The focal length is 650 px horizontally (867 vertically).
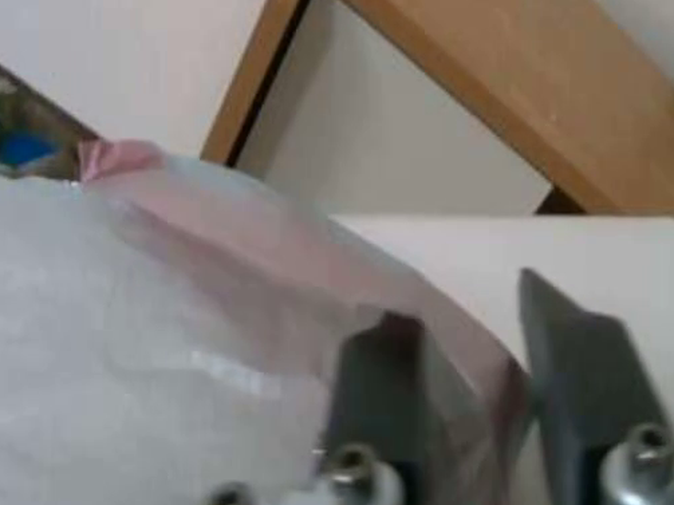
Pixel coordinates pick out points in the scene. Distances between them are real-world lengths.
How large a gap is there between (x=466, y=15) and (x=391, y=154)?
0.270ft

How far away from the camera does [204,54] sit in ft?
2.423

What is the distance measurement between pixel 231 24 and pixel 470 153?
1.384 feet

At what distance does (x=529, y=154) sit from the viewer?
0.360 metres

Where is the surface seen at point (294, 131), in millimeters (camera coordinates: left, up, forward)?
(22, 50, 372)

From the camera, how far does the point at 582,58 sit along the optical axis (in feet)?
1.615

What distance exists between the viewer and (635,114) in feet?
1.634

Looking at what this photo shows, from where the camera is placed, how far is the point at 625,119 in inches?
18.47

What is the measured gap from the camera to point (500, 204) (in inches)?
15.01

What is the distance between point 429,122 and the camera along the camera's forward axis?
36.1cm

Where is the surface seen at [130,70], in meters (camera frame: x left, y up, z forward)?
(0.226, 0.152, 0.764)

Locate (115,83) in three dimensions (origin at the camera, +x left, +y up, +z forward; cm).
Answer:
(24.5, 14.3, 77.5)

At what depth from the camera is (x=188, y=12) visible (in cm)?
72.1

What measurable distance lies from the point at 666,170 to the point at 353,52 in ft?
0.884

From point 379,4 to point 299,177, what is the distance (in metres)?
0.091

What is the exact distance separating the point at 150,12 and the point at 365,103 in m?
0.445

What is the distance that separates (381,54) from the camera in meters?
0.345

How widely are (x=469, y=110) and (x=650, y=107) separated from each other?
271 mm
